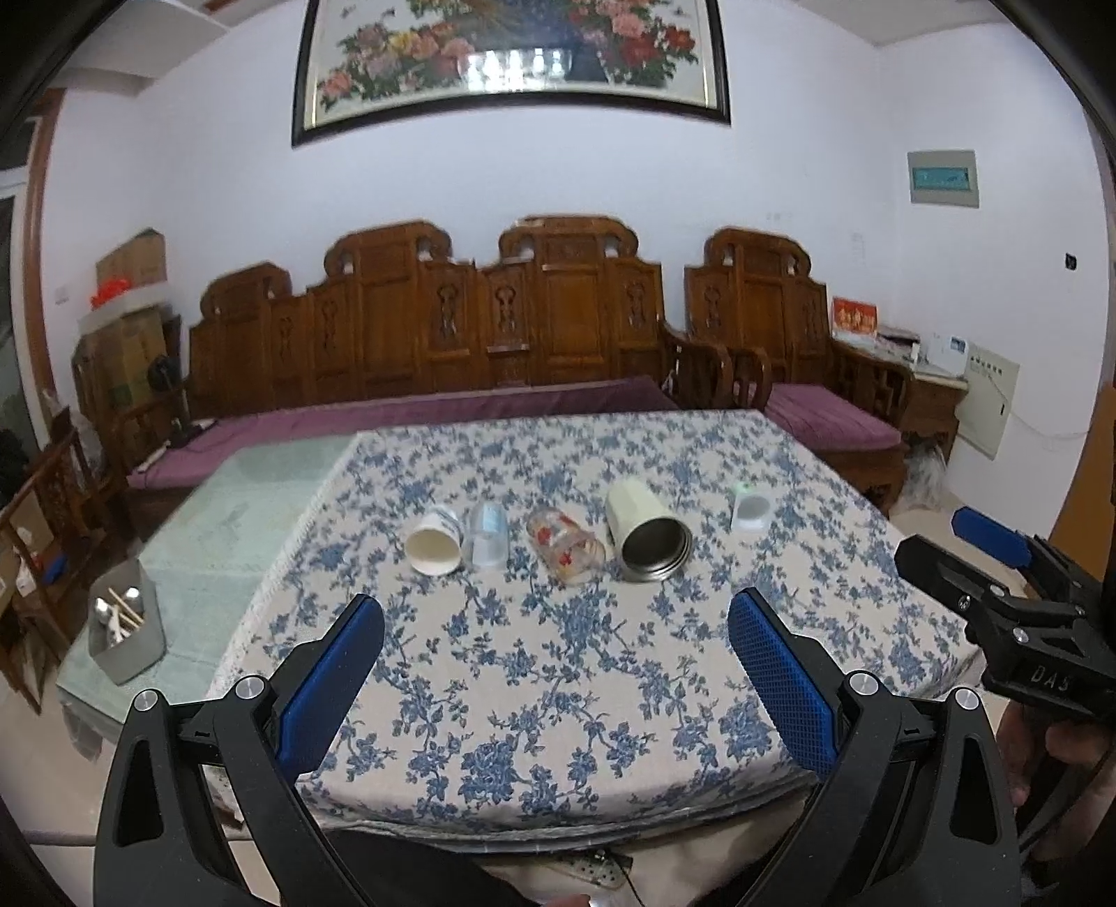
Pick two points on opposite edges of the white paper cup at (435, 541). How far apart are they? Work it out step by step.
True size ≈ 7.0 cm
Edges: (416, 526), (460, 561)
Size in pixels = √((460 - 416)² + (561 - 526)²) = 56 px
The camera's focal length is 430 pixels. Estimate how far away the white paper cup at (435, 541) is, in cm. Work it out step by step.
Distance from the camera = focal length × true size / size in pixels = 430 × 7.0 / 56 = 53.8 cm
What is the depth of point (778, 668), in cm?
8.4
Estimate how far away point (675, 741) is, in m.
0.314
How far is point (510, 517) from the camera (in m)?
0.632
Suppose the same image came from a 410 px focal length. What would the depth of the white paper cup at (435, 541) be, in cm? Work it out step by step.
Distance from the camera = focal length × true size / size in pixels = 410 × 7.0 / 56 = 51.2 cm
